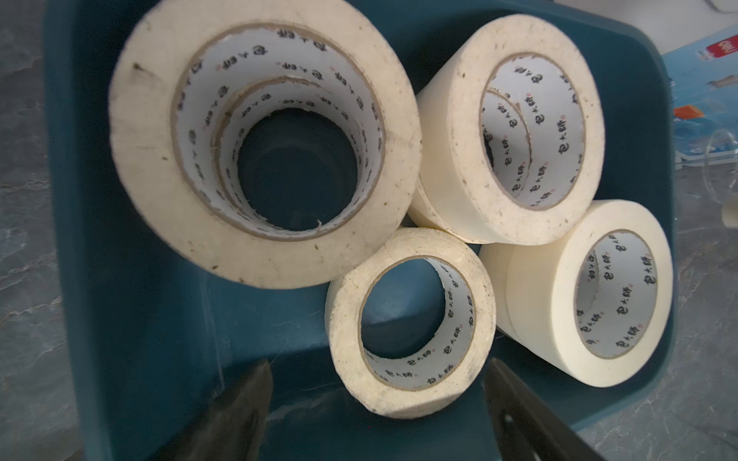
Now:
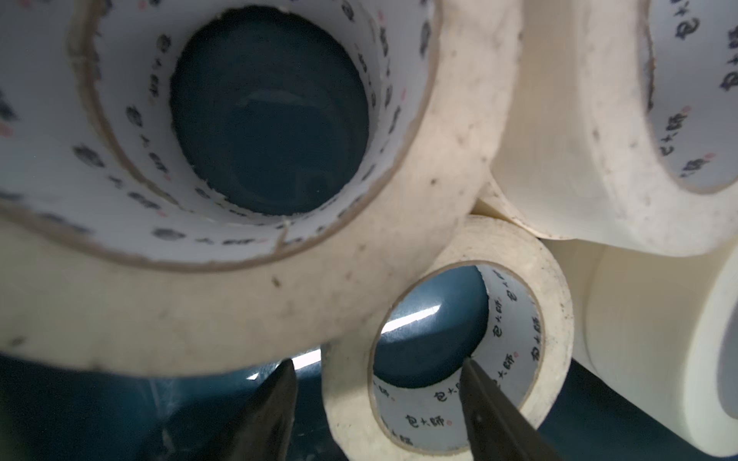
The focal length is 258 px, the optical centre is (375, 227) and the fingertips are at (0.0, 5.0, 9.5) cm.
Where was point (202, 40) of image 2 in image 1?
[257, 127]
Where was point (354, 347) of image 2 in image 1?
[349, 308]
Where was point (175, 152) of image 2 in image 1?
[240, 191]
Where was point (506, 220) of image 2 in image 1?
[442, 230]
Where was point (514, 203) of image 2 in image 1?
[445, 219]
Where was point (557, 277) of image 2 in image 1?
[479, 267]
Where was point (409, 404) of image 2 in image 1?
[388, 365]
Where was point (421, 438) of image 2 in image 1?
[395, 381]
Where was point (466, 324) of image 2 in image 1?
[430, 311]
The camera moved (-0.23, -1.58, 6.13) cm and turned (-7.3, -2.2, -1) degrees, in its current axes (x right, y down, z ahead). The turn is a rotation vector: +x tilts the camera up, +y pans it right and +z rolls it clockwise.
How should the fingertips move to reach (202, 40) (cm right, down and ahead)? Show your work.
Same point in image 1: (257, 127)
Lens distortion: small
With the camera's turn undone = (257, 127) rotated by (7.3, 2.2, 1) degrees = (264, 87)
Parallax in x = 264 - 202 = 62 px
Pixels from centre = 264 - 375 = -111 px
Depth = (focal length × move right - pixels from centre × move ahead) / parallax = (258 × (-0.23) - (-111) × 6.13) / 62 = (-59.34 - (-680.43)) / 62 = 621.09 / 62 = 10.0 cm
Right of the camera ≈ -6.7 cm
Down from the camera ≈ -6.8 cm
Offset = (right, down, depth) - fingertips = (-6.7, -6.8, 10.0) - (0.0, 5.0, 9.5) = (-6.7, -11.8, 0.5) cm
Between the fingers? no
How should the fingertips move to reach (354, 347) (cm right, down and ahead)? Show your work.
Same point in image 1: (349, 308)
Lens distortion: small
With the camera's turn undone = (349, 308) rotated by (7.3, 2.2, 1) degrees = (359, 273)
Parallax in y = 273 - 347 = -74 px
Pixels from centre = 273 - 227 = 46 px
Depth = (focal length × move down - pixels from centre × move ahead) / parallax = (258 × (-1.58) - 46 × 6.13) / (-74) = (-407.64 - 281.98) / (-74) = -689.62 / (-74) = 9.3 cm
Right of the camera ≈ -0.8 cm
Down from the camera ≈ 4.0 cm
Offset = (right, down, depth) - fingertips = (-0.8, 4.0, 9.3) - (0.0, 5.0, 9.5) = (-0.8, -1.0, -0.2) cm
Between the fingers? yes
